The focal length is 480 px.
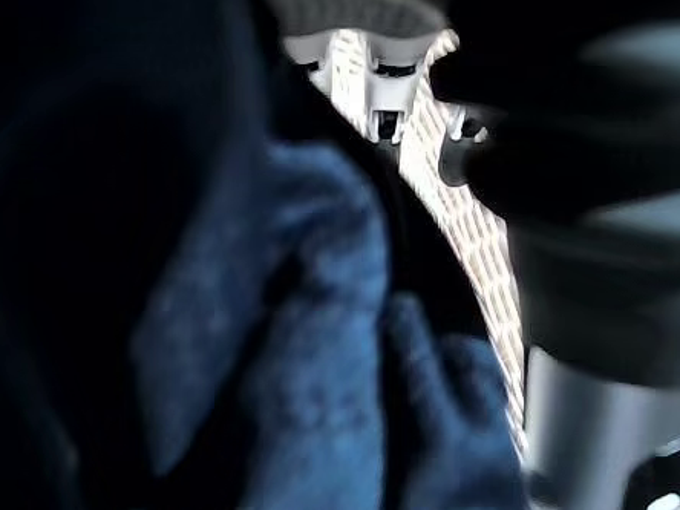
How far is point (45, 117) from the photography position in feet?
0.222

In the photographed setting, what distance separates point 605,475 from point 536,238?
0.134 ft

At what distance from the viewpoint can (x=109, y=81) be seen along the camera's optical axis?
69mm

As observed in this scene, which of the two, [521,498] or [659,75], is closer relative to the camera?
[659,75]

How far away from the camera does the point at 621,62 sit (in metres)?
0.052

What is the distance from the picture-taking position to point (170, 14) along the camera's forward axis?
69 millimetres

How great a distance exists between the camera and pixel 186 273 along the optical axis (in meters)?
0.069

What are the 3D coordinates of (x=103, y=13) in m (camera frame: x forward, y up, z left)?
(0.067, 0.032, 0.031)

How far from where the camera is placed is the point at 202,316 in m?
0.068

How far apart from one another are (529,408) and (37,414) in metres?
0.077

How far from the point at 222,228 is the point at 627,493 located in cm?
7.5

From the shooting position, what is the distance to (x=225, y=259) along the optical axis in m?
0.070

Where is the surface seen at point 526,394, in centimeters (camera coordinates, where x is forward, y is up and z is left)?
(8.2, -2.4, -3.2)

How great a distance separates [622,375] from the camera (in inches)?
2.67

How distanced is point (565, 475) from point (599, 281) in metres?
0.035

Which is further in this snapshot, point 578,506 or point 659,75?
point 578,506

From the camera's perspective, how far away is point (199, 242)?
70 mm

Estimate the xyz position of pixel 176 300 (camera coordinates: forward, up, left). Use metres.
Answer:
(0.068, -0.007, 0.024)

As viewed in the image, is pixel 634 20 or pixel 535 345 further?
pixel 535 345
